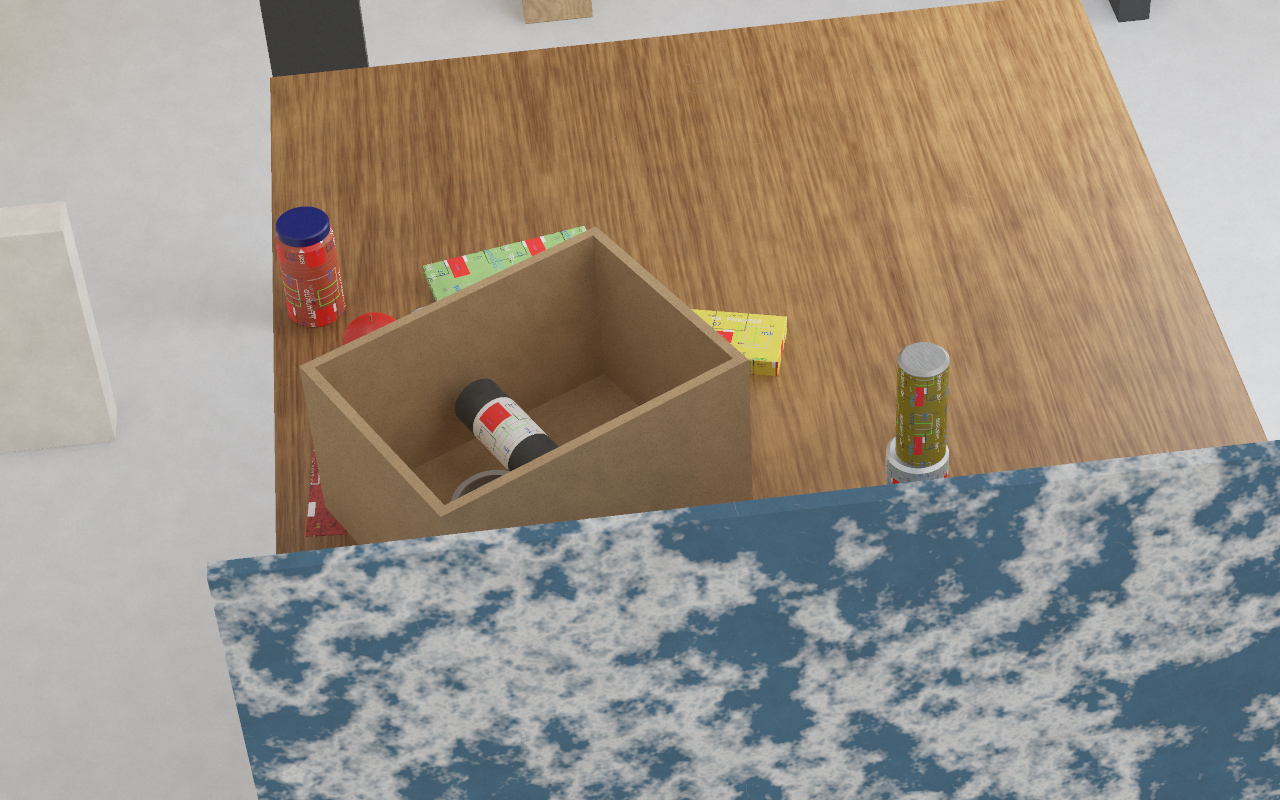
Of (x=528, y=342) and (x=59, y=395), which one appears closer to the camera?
(x=528, y=342)

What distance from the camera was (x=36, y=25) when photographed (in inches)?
215.90

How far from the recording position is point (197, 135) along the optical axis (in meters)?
5.167

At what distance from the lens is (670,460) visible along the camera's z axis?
2900 mm

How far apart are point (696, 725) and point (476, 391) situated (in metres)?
0.569

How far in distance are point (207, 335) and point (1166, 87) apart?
1.921 metres

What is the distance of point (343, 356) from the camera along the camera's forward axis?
292.8cm

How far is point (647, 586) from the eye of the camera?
249.6cm

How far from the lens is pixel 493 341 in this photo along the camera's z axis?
3058mm

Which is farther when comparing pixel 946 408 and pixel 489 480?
pixel 489 480

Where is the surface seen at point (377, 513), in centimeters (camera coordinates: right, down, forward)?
(-29.1, 12.6, 290.3)

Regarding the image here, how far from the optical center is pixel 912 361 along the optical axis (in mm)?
2652

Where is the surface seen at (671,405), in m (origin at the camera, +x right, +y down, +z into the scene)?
(0.034, 0.006, 2.849)

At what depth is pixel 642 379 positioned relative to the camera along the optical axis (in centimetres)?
311.6

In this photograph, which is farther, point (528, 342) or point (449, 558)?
point (528, 342)

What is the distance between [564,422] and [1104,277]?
0.717 m

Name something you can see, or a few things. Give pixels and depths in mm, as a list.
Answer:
- can (922, 404): 2665 mm

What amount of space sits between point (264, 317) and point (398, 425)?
175.9 cm
